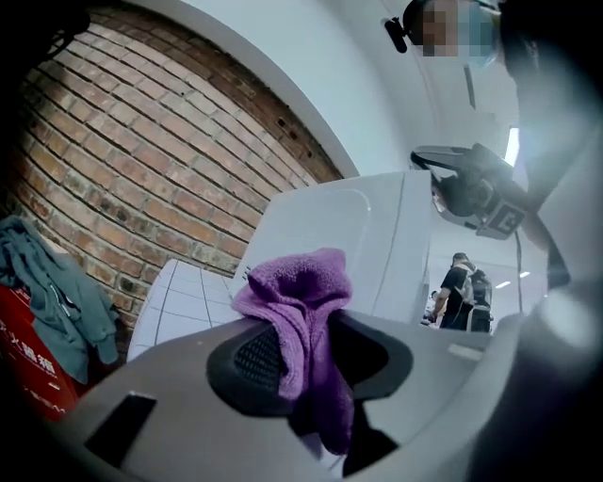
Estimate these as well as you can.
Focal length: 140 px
Does point [331, 278] appear deeper in the image than point [231, 184]?
A: Yes
B: No
=> B
Let me know the depth of point [213, 169].
A: 15 inches
B: 22 inches
C: 33 inches
=> A
Point [349, 110] is how far from the camera?
A: 23 inches
B: 16 inches
C: 33 inches
D: 11 inches
=> A
Q: distance between point [175, 217] and point [331, 278]?
A: 12 inches
B: 27 inches
C: 18 inches
=> C
